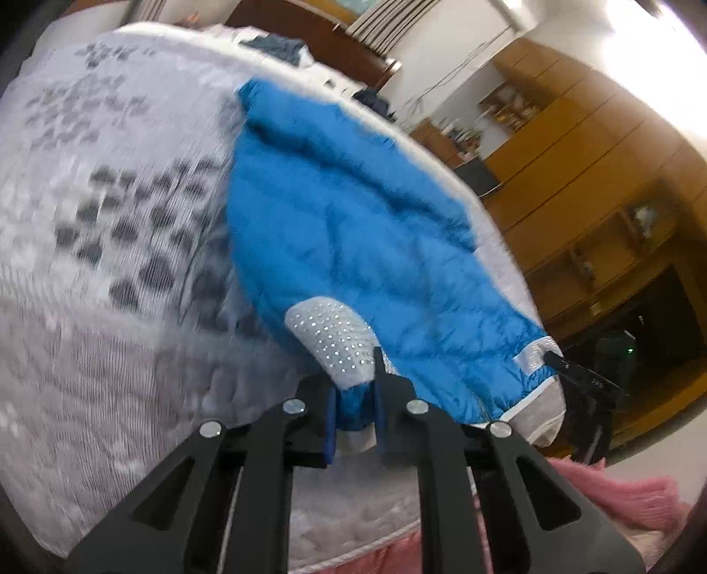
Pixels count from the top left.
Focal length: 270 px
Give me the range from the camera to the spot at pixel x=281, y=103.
Approx. 28.5 cm.

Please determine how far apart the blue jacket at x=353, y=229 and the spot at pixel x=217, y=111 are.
Approx. 25.3 cm.

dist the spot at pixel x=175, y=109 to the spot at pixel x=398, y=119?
Approx. 319.2 cm.

